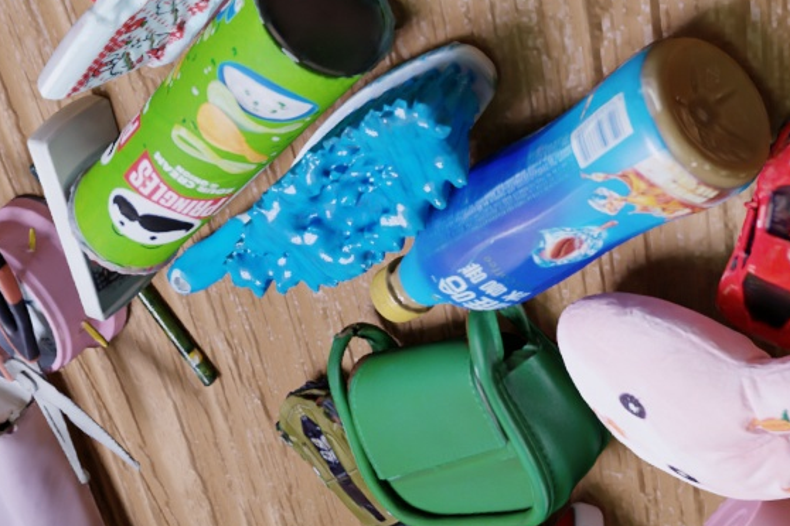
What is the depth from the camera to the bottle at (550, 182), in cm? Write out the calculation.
Edges: (381, 315), (754, 81)
Physical span across the view: about 19.0 cm
Span in the image = sqrt((754 - 381)^2 + (315 - 81)^2) = 440 px
Focal length: about 1300 px
Depth = focal length * physical span / span in the image = 1300 * 19.0 / 440 = 56.1 cm
